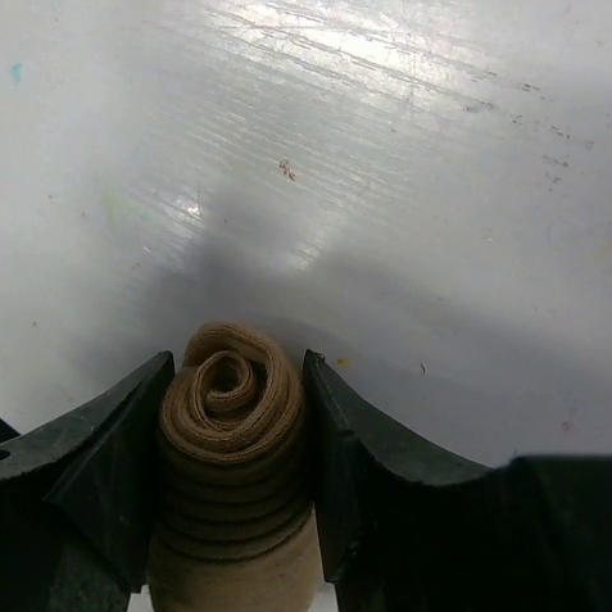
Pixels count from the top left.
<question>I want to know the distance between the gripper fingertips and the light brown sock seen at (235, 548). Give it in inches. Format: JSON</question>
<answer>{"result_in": 2.0}</answer>
